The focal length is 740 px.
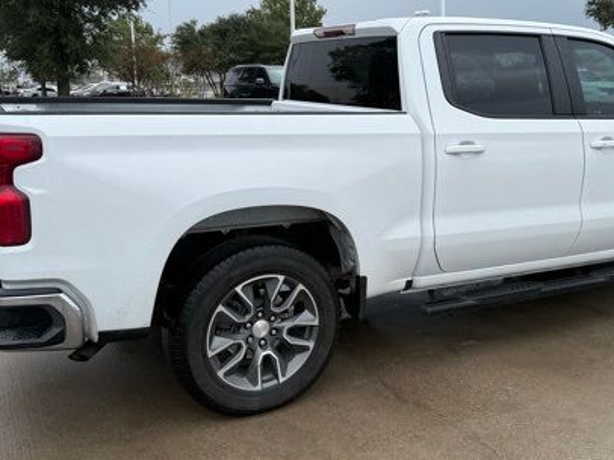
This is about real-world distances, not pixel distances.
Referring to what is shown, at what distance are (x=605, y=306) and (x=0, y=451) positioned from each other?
12.9 feet

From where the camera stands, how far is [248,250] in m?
3.59

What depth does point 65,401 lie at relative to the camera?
4060 millimetres

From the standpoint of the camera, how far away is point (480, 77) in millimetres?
4132

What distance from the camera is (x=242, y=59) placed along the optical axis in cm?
4601

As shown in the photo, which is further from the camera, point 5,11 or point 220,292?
point 5,11

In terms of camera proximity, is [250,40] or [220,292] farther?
[250,40]

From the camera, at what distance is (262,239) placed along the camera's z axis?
3689mm

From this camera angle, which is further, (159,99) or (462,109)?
(159,99)

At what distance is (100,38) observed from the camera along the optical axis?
84.3ft

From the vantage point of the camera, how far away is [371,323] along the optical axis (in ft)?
16.6

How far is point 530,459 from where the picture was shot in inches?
128

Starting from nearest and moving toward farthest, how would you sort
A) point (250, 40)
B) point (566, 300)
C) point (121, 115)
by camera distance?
point (121, 115) → point (566, 300) → point (250, 40)

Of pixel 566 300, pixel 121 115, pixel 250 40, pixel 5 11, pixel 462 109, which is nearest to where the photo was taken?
pixel 121 115

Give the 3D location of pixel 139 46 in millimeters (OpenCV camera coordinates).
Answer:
(-9409, -10414, 42335)

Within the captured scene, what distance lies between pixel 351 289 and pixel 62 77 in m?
23.8

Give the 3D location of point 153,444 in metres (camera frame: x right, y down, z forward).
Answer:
(-0.70, 0.98, 3.57)

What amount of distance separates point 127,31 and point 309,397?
55920mm

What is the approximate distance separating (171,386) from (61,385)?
2.00 feet

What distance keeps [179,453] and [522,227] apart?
2.20 meters

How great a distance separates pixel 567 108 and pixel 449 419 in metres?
2.01

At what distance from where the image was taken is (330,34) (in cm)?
462

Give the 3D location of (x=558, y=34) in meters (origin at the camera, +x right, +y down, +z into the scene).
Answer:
(1.56, -1.22, 4.43)
